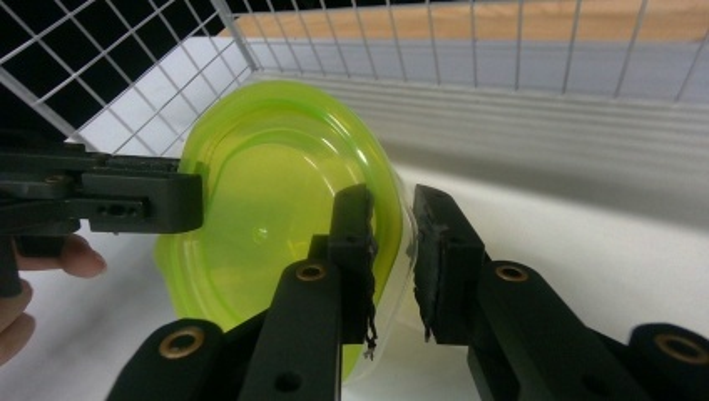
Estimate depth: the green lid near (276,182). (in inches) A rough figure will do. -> 5 inches.
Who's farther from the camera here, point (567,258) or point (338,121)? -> Point (567,258).
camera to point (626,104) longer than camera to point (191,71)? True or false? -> False.
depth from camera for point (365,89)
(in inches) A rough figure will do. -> 10 inches.
